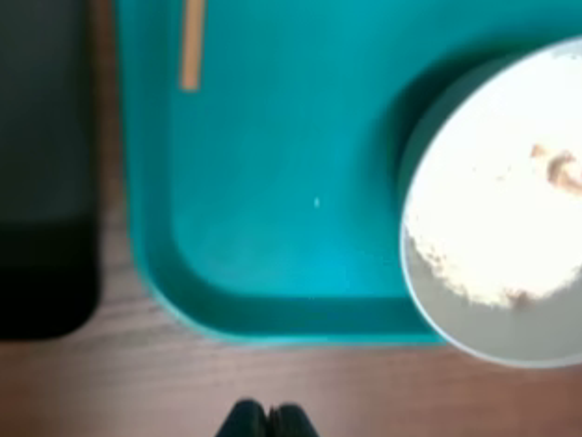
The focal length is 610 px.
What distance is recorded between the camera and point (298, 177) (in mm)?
236

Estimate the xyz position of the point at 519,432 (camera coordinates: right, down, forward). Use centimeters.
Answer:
(11.3, 10.6, 30.2)

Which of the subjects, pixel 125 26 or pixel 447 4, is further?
pixel 447 4

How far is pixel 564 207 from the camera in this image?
0.238 metres

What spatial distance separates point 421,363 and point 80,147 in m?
0.176

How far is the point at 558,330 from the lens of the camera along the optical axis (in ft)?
0.780

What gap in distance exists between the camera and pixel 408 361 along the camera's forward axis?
27.8 cm

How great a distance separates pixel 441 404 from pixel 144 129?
18.9cm

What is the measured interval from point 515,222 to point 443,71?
0.065m

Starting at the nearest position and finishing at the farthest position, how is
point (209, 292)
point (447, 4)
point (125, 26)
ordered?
point (125, 26) → point (447, 4) → point (209, 292)

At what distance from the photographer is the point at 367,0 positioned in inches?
8.39

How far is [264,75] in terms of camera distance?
0.219 metres

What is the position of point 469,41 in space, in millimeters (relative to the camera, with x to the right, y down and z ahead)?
(65, -65, 223)

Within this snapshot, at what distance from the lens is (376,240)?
251mm

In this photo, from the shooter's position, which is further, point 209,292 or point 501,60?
point 209,292

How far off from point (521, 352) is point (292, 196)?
0.106 meters

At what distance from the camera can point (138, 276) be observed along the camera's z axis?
0.806ft

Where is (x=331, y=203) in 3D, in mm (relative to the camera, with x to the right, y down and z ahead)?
(16, -6, 242)

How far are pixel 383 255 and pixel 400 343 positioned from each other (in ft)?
0.124

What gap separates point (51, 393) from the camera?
0.265 metres

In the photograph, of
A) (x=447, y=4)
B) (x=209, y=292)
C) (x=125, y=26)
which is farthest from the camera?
(x=209, y=292)

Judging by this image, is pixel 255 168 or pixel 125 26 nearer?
pixel 125 26

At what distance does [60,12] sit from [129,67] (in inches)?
1.21
